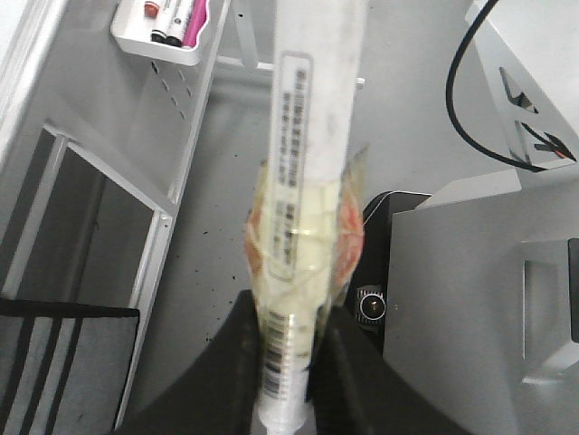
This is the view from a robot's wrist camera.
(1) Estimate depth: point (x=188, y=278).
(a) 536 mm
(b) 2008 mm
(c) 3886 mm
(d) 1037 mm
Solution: d
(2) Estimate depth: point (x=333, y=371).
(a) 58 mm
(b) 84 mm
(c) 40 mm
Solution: b
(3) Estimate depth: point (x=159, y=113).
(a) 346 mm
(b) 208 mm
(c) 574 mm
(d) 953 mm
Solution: c
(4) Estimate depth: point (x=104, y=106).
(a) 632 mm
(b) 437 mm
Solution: b
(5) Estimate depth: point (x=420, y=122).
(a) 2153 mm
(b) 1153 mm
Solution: b
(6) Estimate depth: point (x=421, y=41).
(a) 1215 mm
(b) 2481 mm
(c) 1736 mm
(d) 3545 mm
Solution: a
